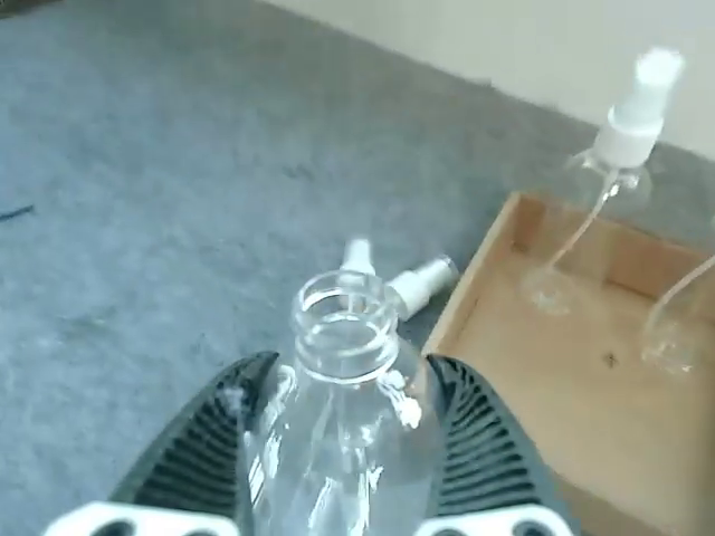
which is nearer, the box located at (x=581, y=379) or the surface at (x=144, y=69)
Answer: The box located at (x=581, y=379).
Could you estimate how far the surface at (x=132, y=300) is from the camera? Round it.
Answer: 29 cm.
Could you figure out which of the surface at (x=555, y=40) and the surface at (x=295, y=426) is farther away?
Answer: The surface at (x=555, y=40).
Compute the depth of the surface at (x=58, y=243) in camera coordinates. Round it.
Answer: 31 cm.
